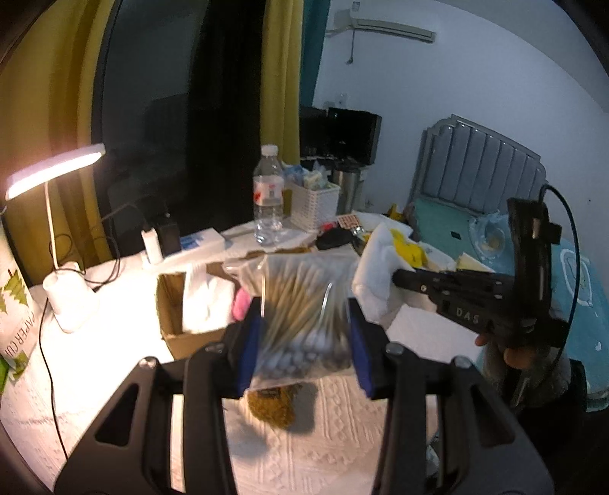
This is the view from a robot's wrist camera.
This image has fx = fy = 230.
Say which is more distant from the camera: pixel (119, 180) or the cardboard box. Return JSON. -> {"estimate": "pixel (119, 180)"}
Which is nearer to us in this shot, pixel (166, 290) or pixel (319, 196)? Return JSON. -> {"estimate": "pixel (166, 290)"}
